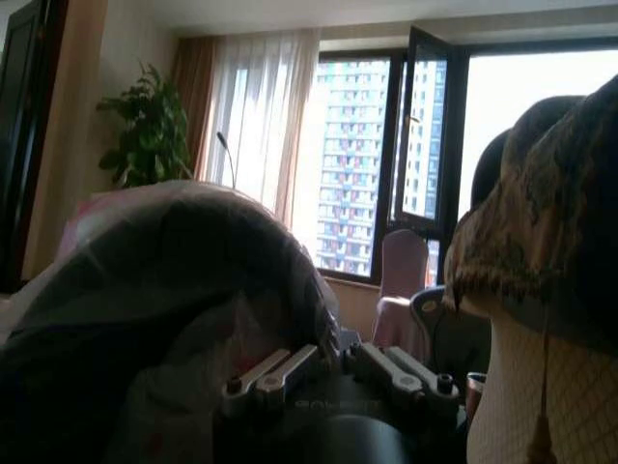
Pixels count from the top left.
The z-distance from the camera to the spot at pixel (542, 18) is 2.61m.
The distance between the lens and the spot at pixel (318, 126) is 3.27m.
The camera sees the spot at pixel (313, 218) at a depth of 3.23m.
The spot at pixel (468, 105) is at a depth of 2.98m.
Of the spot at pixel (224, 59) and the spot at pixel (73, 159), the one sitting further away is the spot at pixel (224, 59).
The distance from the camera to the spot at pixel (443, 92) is 2.98m.
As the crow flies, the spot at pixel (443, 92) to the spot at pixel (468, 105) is 0.26m.
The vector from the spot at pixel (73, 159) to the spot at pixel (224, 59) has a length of 1.67m.
